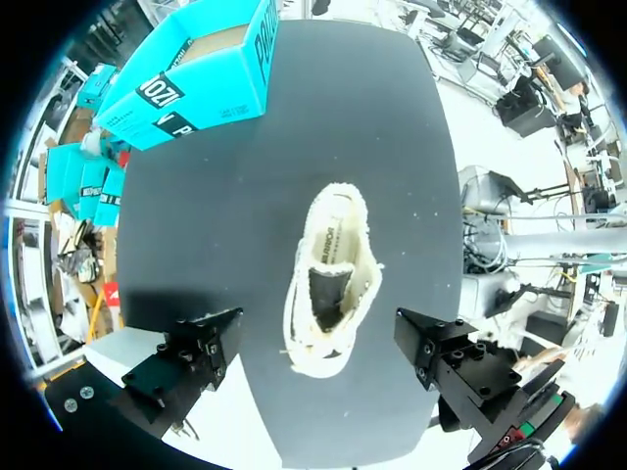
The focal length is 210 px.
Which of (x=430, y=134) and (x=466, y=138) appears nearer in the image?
(x=430, y=134)

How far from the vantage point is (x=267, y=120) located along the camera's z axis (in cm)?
29.6

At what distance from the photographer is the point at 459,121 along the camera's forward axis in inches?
44.30

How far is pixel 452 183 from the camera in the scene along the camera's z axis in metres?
0.311

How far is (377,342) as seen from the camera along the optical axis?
0.960 feet

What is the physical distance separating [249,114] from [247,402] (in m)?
0.500

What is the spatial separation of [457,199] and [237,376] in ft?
1.623

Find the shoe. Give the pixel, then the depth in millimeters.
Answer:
(331,285), 213 millimeters

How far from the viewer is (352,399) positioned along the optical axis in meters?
0.287

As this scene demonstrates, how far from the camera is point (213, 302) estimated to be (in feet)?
0.924

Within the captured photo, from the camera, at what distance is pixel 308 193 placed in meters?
0.295

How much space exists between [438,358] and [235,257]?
28.2 cm

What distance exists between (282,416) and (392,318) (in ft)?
0.905

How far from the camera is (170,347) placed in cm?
5.6

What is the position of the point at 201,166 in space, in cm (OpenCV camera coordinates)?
(-19.4, -12.2, 28.8)

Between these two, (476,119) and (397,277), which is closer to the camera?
(397,277)

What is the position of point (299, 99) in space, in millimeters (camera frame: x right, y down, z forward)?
(-34, -247, 301)

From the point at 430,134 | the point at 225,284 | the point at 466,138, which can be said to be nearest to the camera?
the point at 225,284
